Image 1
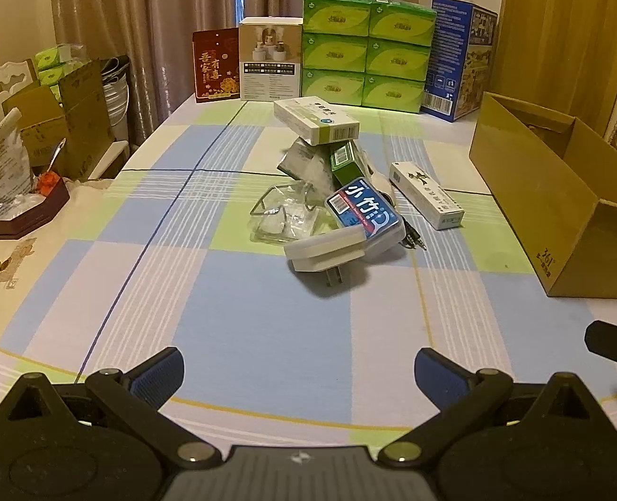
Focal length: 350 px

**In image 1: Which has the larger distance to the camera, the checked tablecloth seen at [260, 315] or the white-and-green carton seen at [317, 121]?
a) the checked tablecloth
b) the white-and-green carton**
b

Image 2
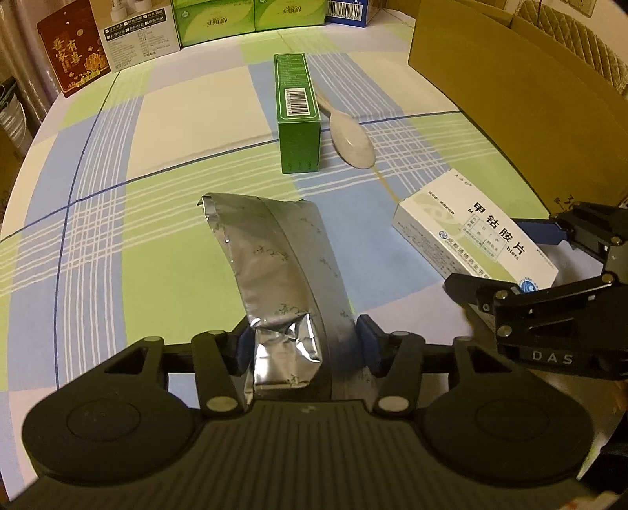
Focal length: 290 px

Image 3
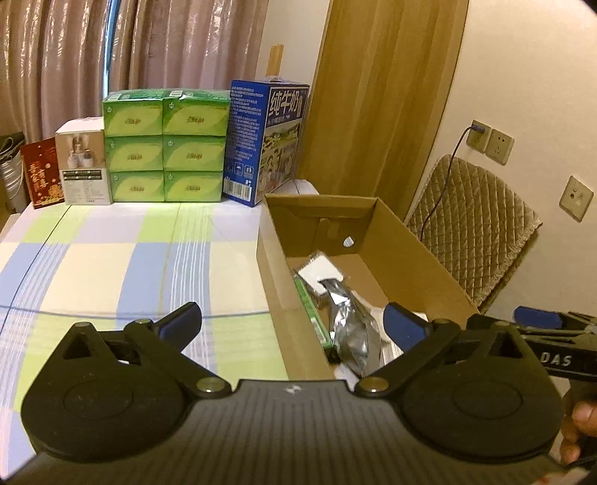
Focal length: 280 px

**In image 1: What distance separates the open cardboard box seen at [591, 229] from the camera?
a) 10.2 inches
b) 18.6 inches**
a

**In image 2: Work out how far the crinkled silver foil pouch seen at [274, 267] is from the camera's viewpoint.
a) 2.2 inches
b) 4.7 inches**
b

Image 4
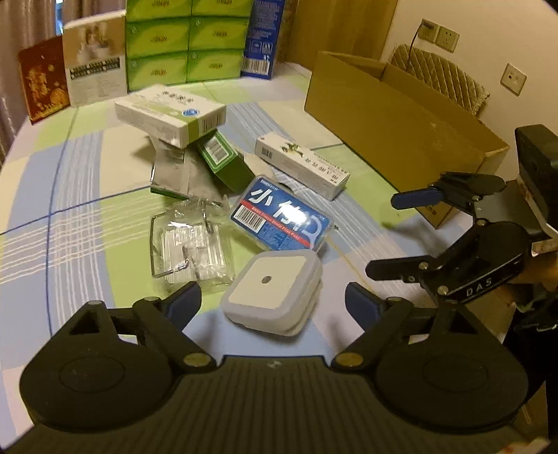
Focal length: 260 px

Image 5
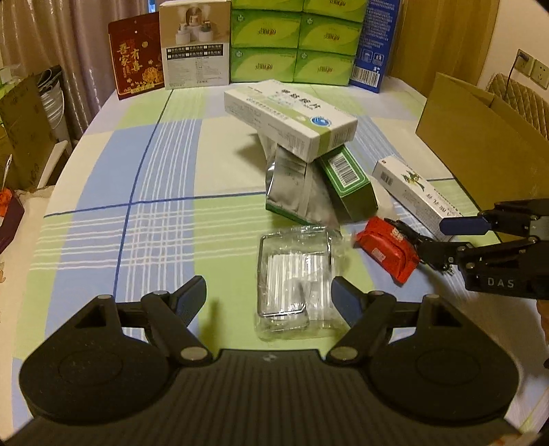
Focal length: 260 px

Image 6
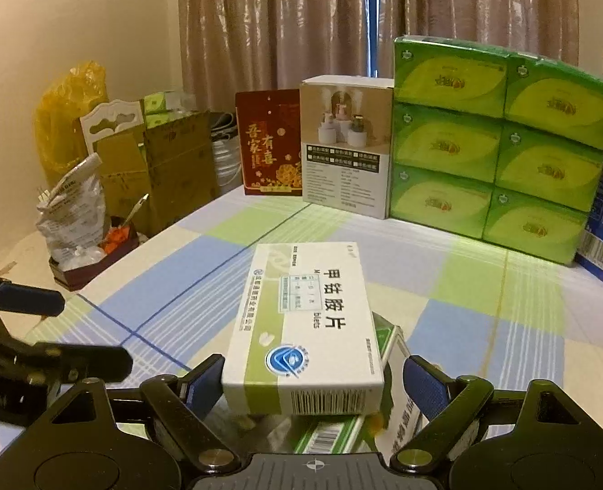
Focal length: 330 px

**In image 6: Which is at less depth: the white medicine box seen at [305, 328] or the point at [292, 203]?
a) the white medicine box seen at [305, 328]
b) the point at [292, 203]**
a

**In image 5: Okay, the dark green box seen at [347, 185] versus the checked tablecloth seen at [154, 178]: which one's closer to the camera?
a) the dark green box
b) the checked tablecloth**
a

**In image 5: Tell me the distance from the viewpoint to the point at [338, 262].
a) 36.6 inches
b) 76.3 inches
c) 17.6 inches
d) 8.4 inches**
d

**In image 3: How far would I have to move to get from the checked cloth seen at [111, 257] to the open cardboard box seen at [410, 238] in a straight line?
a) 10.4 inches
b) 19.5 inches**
b

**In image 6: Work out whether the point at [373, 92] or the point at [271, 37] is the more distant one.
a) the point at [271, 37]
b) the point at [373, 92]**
a

